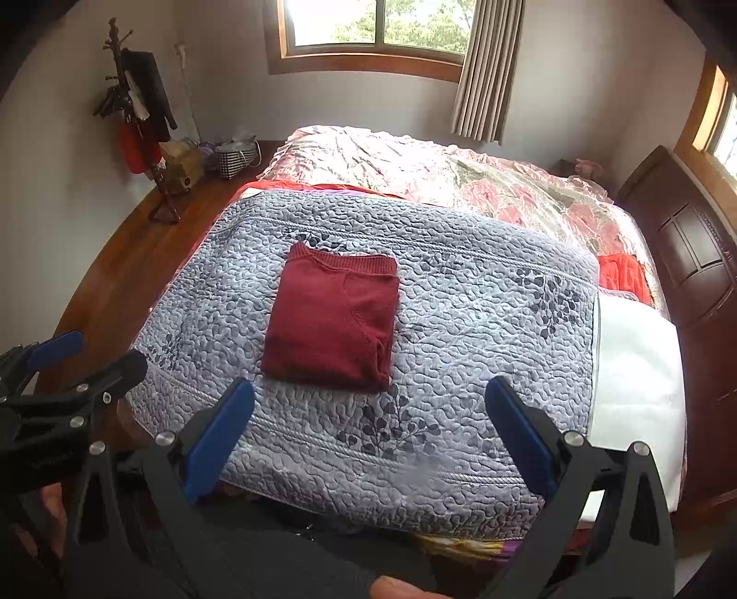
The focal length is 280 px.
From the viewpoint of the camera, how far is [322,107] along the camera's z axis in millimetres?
1778

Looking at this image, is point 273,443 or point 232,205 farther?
point 232,205

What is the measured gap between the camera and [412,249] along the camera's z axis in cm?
67.1

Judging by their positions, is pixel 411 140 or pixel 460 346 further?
pixel 411 140

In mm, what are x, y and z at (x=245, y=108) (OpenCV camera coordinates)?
(-1073, -1656, 1827)

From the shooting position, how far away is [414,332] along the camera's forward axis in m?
0.567

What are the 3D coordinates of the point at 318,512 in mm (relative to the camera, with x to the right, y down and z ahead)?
(-97, 392, 417)

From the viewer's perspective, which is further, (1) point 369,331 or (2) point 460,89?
(2) point 460,89

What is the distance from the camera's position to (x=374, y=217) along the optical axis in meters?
0.724

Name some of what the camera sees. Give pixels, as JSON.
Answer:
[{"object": "white sheet", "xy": [635, 368]}]

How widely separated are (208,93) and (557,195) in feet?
9.048

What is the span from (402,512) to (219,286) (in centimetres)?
64.3

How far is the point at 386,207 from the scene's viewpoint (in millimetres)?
736

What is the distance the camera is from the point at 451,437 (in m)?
0.459

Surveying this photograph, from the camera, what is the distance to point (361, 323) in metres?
0.552

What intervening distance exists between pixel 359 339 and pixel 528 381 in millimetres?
362

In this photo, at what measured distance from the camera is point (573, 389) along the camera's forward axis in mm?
491

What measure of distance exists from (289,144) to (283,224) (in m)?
0.968
